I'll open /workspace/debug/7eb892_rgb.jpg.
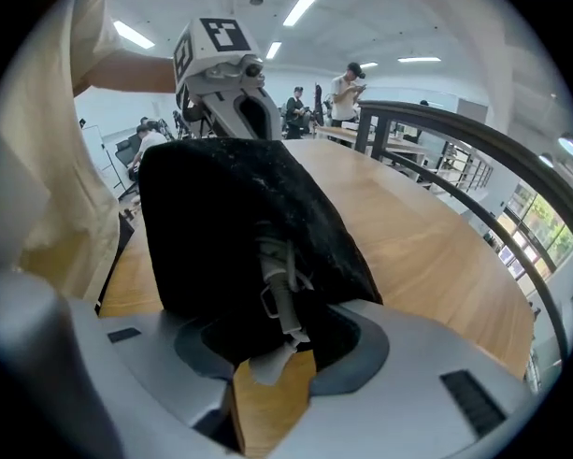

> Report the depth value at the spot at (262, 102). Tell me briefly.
Roughly 13.7cm.
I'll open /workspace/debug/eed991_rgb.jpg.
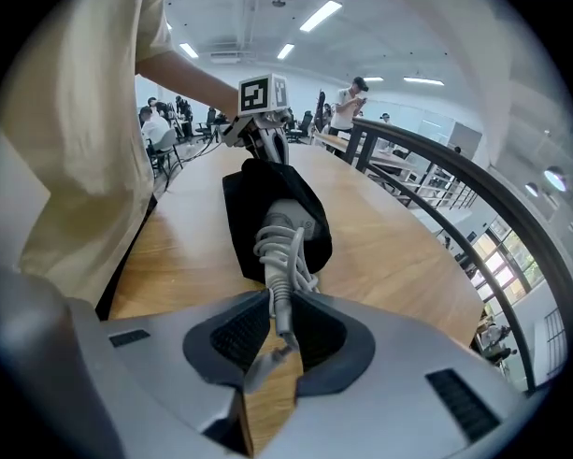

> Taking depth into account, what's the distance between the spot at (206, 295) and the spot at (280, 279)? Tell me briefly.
Looks like 13.0cm.
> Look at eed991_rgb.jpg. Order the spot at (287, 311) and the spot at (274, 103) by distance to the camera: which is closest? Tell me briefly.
Closer: the spot at (287, 311)
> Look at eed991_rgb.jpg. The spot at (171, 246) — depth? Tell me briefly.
About 21.3cm from the camera.
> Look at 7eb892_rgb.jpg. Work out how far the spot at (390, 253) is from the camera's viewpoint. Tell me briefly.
18.3cm from the camera.
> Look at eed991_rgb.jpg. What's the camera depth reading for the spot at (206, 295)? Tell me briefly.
About 17.1cm from the camera.
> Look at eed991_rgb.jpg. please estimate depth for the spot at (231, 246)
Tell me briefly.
Depth: 23.6cm.
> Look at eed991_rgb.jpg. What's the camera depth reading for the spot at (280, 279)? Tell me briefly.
Maybe 11.5cm.
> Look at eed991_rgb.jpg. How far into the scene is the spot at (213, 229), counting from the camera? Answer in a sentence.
The spot at (213, 229) sits about 25.7cm away.
